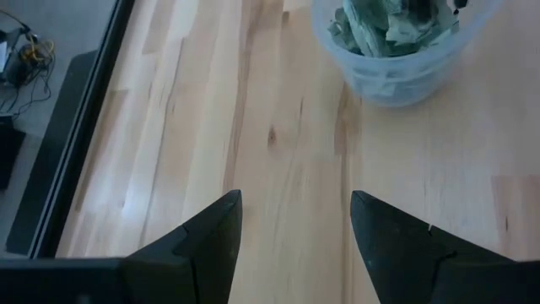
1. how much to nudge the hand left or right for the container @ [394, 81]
right: 6.7 centimeters
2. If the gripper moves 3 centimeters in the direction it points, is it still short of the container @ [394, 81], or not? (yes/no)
yes
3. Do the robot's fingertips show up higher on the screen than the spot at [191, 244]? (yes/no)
yes
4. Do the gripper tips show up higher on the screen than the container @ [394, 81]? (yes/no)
no
